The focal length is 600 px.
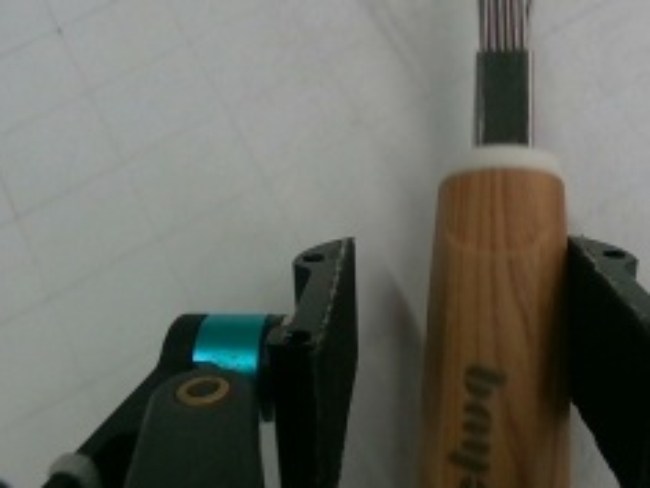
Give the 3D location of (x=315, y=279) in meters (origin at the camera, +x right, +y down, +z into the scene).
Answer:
(-0.001, 0.005, 0.083)

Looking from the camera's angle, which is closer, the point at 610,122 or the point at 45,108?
the point at 610,122

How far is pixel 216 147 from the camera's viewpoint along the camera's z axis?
12.7 centimetres

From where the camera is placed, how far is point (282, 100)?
5.05 inches

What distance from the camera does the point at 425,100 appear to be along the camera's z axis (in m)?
0.123

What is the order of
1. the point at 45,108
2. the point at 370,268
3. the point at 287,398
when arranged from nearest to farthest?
the point at 287,398
the point at 370,268
the point at 45,108

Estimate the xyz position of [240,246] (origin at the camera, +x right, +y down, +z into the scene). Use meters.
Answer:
(-0.016, 0.001, 0.119)

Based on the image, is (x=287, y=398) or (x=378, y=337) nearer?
(x=287, y=398)

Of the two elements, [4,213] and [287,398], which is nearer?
[287,398]

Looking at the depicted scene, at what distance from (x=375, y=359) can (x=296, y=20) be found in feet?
0.250

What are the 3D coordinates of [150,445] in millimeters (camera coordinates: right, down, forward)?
(-17, 20, 60)

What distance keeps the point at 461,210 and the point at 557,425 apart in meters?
0.034

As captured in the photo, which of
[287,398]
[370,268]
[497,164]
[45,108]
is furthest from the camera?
[45,108]

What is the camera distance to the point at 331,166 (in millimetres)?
122

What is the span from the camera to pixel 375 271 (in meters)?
0.113

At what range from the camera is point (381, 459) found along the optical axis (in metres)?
0.102

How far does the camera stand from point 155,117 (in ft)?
0.431

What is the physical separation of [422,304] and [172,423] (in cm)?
5.8

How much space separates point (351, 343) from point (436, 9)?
0.081 metres

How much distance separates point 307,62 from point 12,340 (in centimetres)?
8.0

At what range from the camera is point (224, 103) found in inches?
5.12

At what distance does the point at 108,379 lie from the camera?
114 mm
